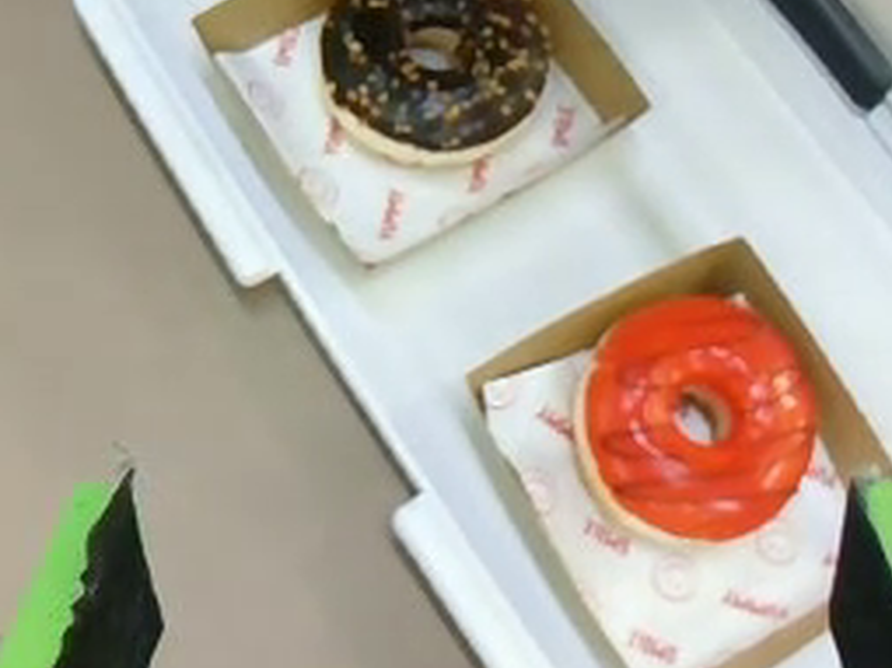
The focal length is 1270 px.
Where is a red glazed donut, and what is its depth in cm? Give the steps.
Location: (687, 351)
Edges: (696, 299), (696, 540)
Apparent size = 540 - 299 = 241 px
True size: about 9.0 cm
Depth = focal length * true size / apparent size = 1270 * 9.0 / 241 = 47.4 cm
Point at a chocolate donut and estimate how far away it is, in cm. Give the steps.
Location: (432, 47)
Edges: (323, 61), (547, 61)
Apparent size = 547 - 323 = 224 px
True size: about 9.0 cm
Depth = focal length * true size / apparent size = 1270 * 9.0 / 224 = 51.0 cm
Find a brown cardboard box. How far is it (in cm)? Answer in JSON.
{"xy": [725, 271], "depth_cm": 48.7}
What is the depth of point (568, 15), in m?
0.527
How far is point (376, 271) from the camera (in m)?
0.489
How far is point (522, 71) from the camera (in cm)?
50.7
